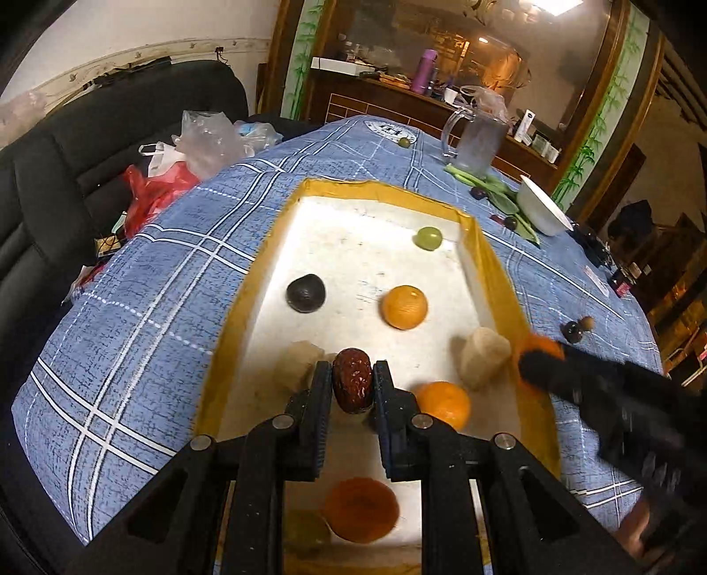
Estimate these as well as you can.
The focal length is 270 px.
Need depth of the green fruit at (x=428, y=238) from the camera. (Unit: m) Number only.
0.262
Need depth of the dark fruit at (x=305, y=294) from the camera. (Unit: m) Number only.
0.178
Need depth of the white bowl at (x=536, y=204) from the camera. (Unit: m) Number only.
0.384
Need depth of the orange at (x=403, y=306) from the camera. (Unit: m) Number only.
0.185
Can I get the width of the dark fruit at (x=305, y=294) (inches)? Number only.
1.1
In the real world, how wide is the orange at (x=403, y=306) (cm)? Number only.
3.3
